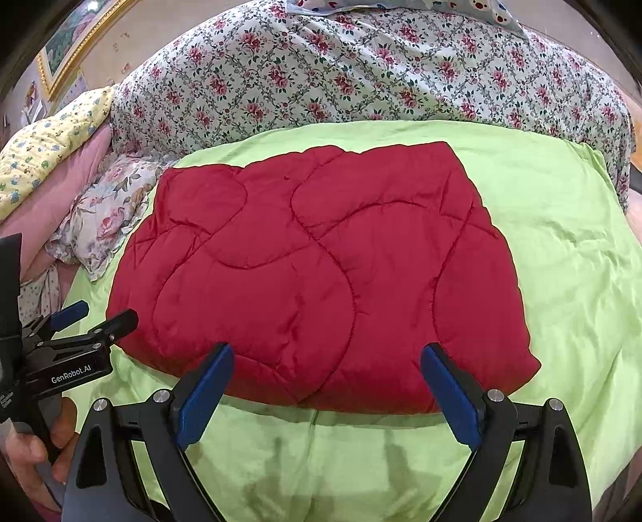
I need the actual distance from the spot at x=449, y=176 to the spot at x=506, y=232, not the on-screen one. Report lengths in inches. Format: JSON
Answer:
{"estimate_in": 5.0}
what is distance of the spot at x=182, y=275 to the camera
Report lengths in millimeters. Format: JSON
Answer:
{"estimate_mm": 223}
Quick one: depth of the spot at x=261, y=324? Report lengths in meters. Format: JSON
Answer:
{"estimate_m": 0.186}
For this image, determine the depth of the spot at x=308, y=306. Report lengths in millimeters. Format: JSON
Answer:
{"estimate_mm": 186}
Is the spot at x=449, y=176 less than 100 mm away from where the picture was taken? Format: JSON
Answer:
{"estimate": false}
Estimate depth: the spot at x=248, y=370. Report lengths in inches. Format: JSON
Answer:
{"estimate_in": 7.2}
